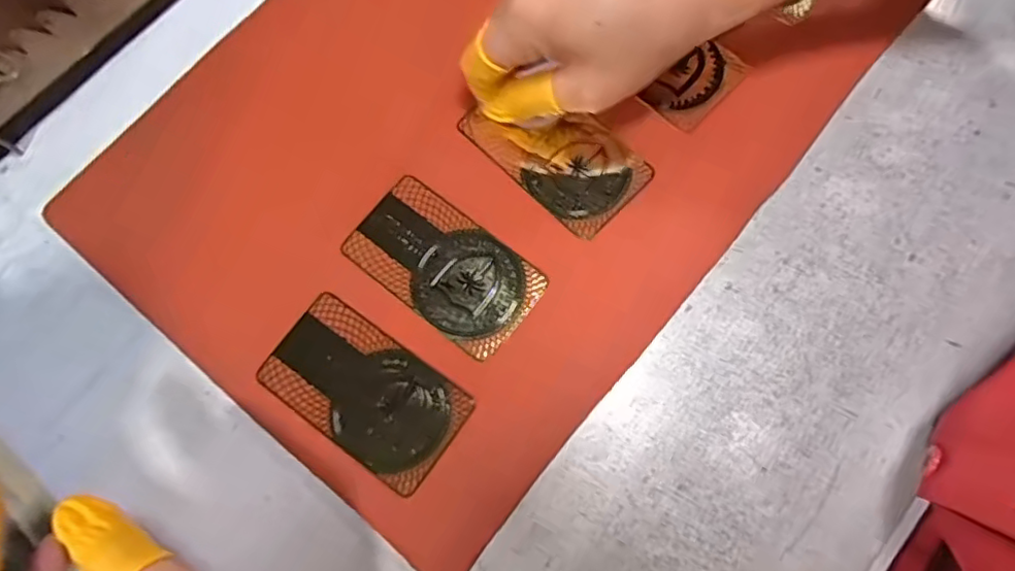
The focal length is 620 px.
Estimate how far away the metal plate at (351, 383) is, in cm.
26.4
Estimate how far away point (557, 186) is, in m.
0.288
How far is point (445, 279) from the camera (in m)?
0.276
